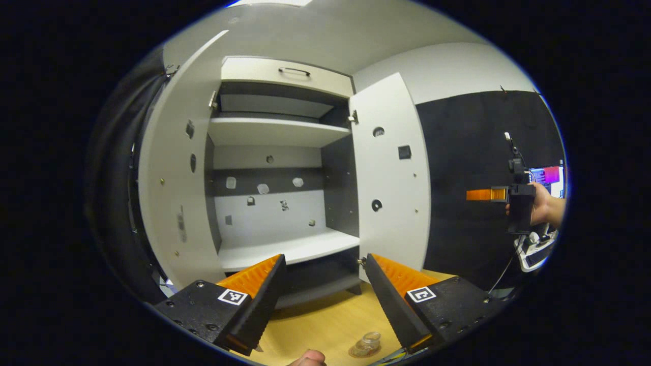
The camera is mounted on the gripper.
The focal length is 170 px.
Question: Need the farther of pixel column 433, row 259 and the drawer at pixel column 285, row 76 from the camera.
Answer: Pixel column 433, row 259, it's more distant.

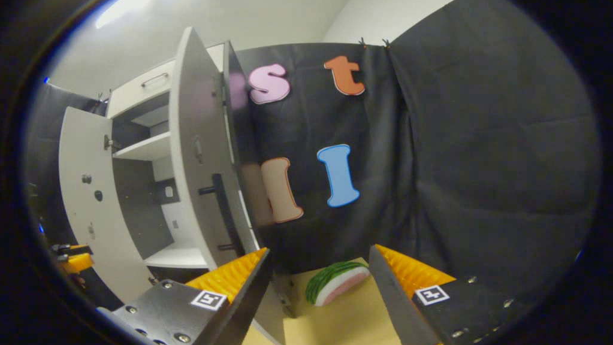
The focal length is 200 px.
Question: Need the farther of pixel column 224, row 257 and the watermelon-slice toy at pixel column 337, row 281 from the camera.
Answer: The watermelon-slice toy at pixel column 337, row 281, it's more distant.

